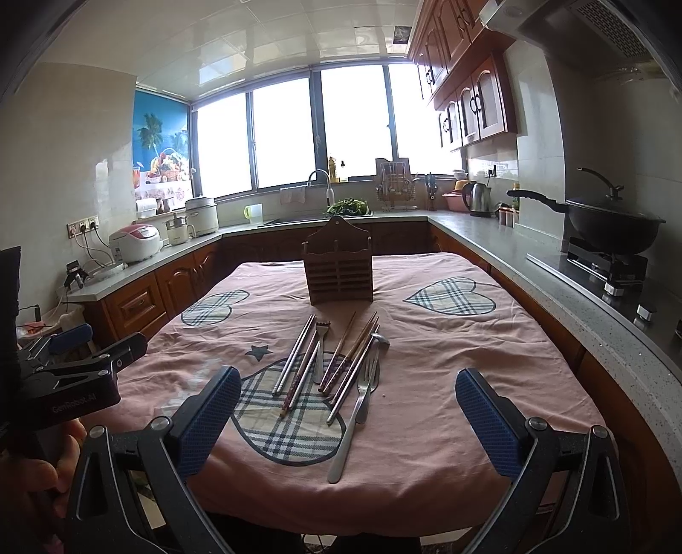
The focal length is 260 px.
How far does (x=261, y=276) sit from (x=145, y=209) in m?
1.542

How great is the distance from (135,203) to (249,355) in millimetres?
1860

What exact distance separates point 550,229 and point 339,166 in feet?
5.719

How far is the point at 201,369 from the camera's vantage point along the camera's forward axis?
1.234 feet

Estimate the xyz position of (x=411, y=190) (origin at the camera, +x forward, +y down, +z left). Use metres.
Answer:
(1.844, -0.770, -0.490)

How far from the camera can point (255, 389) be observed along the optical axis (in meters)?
0.334

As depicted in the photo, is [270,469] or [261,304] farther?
[261,304]

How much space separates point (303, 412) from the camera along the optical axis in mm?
292

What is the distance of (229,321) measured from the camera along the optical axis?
521 millimetres

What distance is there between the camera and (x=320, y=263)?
55.3cm

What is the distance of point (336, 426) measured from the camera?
270 mm

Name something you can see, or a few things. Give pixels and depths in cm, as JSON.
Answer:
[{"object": "utensils", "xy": [332, 366], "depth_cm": 36.9}]

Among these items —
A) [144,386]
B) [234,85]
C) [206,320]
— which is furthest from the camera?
[234,85]

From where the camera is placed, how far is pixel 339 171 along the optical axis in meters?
2.046

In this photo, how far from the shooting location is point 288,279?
74.9 centimetres

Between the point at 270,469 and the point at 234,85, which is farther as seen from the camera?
the point at 234,85

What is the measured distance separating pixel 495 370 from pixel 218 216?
254.4 centimetres

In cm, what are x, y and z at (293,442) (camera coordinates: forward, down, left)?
(24.6, 16.2, 5.7)
